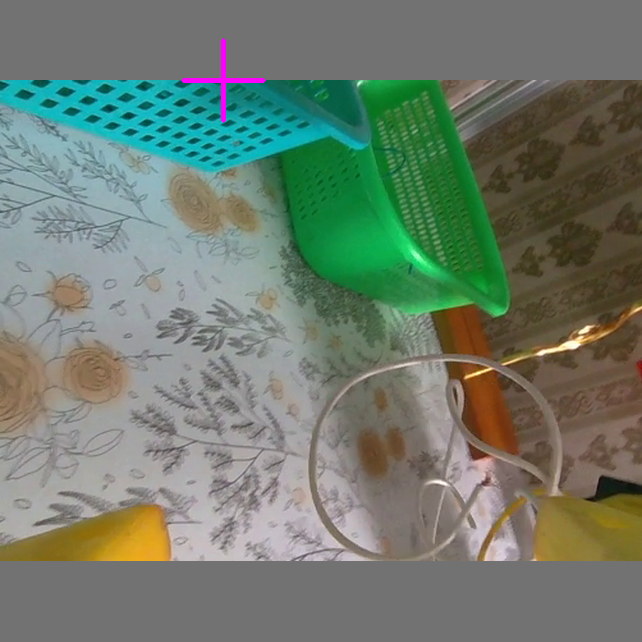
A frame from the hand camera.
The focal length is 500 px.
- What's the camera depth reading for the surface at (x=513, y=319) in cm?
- 73 cm.
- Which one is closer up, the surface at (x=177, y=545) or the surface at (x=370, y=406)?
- The surface at (x=177, y=545).
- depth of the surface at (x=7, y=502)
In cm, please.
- 18 cm.
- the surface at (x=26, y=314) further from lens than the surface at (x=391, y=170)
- No.
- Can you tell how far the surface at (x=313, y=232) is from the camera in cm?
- 38 cm.
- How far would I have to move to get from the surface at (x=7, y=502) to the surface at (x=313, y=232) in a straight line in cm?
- 26 cm.
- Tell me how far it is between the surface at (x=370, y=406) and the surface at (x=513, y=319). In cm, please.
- 41 cm.
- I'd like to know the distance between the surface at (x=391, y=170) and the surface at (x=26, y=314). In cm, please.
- 48 cm.
